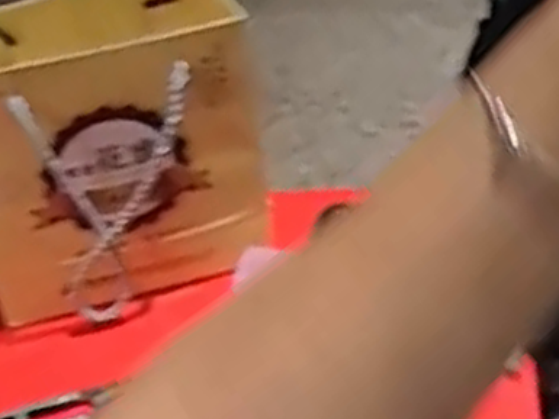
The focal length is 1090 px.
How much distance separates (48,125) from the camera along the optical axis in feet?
1.711

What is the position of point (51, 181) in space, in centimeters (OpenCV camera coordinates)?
(-11.2, -1.4, 53.5)

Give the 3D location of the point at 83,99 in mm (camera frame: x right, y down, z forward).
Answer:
(-93, -53, 519)

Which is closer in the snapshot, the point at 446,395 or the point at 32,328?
the point at 446,395

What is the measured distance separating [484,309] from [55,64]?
298 mm

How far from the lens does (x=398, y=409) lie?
28.3 centimetres

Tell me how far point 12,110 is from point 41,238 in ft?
0.247

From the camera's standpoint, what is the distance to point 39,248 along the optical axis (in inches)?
21.93

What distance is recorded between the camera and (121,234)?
55.7 cm

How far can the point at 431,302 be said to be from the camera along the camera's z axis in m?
0.275

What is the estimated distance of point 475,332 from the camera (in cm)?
27.6

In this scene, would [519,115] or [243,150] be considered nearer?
[519,115]

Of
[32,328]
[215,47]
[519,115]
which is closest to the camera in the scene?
[519,115]

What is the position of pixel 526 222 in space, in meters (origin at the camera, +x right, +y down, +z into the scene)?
(0.060, 0.003, 0.264)

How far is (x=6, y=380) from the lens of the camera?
1.842 feet

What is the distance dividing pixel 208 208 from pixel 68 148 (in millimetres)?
85

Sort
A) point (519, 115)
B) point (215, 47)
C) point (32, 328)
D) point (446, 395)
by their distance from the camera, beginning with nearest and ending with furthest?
1. point (519, 115)
2. point (446, 395)
3. point (215, 47)
4. point (32, 328)

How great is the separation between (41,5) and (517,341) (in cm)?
36.0

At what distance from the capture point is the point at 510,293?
0.897 ft

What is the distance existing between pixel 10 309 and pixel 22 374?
3.7 cm

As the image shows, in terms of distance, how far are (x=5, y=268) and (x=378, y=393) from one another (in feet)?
1.062

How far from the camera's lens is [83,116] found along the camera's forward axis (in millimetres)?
521
